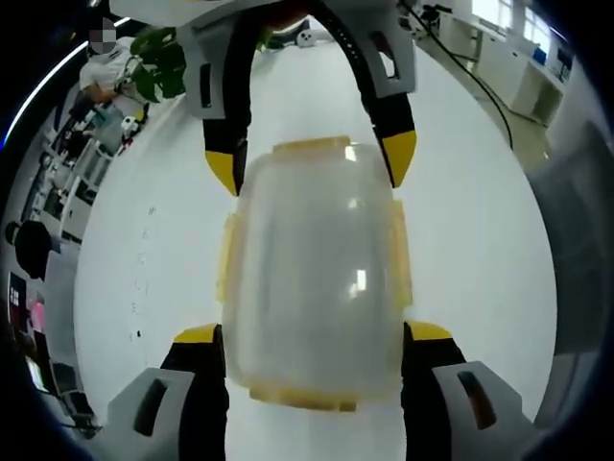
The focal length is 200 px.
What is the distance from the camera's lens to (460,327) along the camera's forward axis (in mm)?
135

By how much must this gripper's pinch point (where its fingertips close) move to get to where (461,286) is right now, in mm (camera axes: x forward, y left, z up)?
(24, -143, -1)

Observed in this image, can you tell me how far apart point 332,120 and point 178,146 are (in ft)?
1.021

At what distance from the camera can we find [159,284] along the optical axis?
0.706 feet

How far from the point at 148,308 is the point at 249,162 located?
0.846ft

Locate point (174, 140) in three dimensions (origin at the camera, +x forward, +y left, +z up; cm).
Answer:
(34.6, 30.9, 20.4)

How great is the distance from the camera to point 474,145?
19.7 cm

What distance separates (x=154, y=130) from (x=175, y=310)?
56.1cm

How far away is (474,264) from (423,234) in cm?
6.5

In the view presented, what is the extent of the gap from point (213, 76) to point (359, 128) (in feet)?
0.683

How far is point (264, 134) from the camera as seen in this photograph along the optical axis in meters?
0.270

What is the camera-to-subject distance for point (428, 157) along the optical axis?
0.669ft

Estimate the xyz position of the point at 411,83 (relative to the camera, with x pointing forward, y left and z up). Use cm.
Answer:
(7.2, -4.9, 7.4)

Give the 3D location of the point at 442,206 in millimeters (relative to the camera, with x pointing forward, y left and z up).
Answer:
(180, -136, 27)

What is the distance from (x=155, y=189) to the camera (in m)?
0.293

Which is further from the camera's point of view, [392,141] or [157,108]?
[157,108]

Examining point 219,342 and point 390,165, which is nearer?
point 219,342

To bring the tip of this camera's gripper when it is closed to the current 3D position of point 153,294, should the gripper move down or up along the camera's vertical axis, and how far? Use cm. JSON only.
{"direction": "down", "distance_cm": 3.7}

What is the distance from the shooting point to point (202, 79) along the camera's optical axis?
0.074 metres

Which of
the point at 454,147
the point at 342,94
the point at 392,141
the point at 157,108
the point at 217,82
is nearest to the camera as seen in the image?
the point at 217,82

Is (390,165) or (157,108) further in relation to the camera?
(157,108)

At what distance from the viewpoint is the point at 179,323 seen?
7.47 inches

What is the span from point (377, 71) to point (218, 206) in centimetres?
22.7

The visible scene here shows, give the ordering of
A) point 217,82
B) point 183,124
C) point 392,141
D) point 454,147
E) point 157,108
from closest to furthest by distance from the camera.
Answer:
point 217,82, point 392,141, point 454,147, point 183,124, point 157,108

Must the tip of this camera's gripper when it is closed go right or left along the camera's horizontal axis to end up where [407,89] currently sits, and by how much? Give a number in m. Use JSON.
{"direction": "right", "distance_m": 0.050}

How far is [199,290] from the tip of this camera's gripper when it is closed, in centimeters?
14.8

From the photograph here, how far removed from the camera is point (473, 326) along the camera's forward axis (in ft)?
0.430
